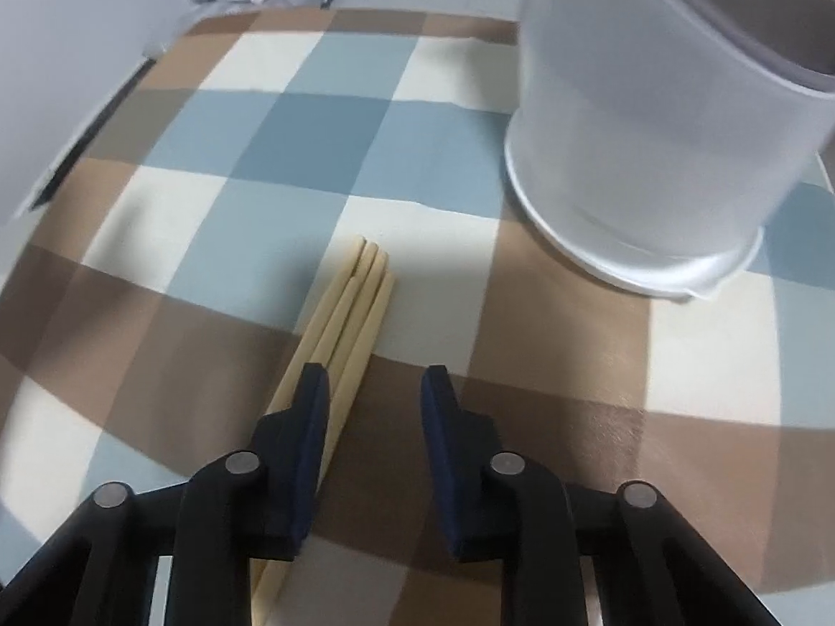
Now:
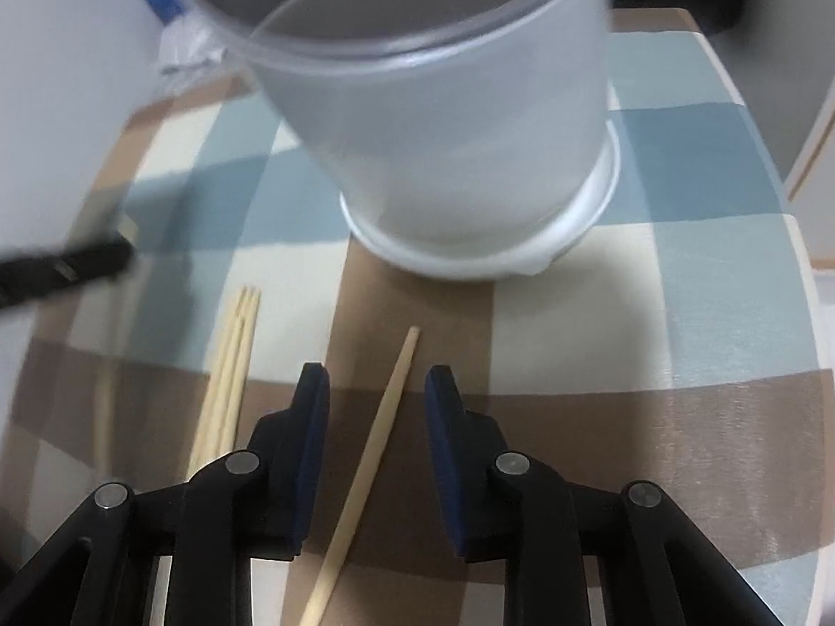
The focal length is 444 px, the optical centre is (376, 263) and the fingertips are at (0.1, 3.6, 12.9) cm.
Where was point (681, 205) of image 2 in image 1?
[790, 268]
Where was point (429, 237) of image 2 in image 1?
[614, 230]
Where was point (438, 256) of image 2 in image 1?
[607, 255]
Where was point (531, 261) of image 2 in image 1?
[687, 286]
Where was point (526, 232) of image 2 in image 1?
[692, 257]
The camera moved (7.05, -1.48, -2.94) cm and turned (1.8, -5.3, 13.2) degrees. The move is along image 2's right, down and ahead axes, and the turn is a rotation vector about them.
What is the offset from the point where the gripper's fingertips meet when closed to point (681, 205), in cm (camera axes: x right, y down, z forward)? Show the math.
Match in image 1: (790, 268)
Lens distortion: too large to triangulate
Depth ~ 14.4 cm
Right of the camera ~ 12.1 cm
Down from the camera ~ -2.3 cm
Offset = (right, down, depth) - fingertips = (12.1, -2.3, 14.4) - (0.1, 3.6, 12.9) = (12.0, -5.9, 1.5) cm
Between the fingers? no
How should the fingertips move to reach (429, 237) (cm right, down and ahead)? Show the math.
Match in image 1: (614, 230)
Lens distortion: too large to triangulate
Depth ~ 14.6 cm
Right of the camera = (x - centre x) * depth / focal length = (429 - 376) * 14.6 / 444 = 1.7 cm
Down from the camera = (y - centre y) * depth / focal length = (237 - 263) * 14.6 / 444 = -0.9 cm
Offset = (right, down, depth) - fingertips = (1.7, -0.9, 14.6) - (0.1, 3.6, 12.9) = (1.6, -4.5, 1.7) cm
Between the fingers? no
